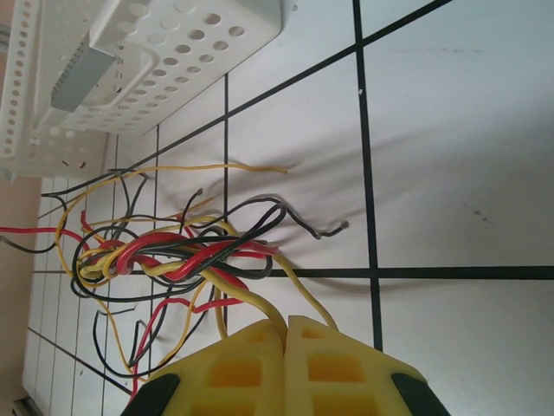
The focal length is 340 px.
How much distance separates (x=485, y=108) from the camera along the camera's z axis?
0.370ft

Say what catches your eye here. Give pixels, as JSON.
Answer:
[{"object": "yellow cable", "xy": [260, 303]}]

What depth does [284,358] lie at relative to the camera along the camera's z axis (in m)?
0.070

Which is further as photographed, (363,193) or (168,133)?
(168,133)

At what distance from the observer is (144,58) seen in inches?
7.45

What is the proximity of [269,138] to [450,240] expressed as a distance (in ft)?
0.358

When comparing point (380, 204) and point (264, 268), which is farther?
point (264, 268)

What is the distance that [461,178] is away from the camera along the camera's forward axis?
4.56 inches

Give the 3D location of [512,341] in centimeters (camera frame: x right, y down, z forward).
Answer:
(7.1, 3.9, 10.1)

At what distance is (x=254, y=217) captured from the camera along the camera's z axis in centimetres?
19.2

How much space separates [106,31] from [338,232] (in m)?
0.142

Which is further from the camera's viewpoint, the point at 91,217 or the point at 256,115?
the point at 91,217

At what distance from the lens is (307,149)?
16.8cm

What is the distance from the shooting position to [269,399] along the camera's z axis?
0.057m

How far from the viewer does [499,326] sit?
0.341 ft

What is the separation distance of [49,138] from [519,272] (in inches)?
15.93

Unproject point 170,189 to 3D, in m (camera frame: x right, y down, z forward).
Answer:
(-0.084, -0.017, 0.268)

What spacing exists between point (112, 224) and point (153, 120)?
131 mm
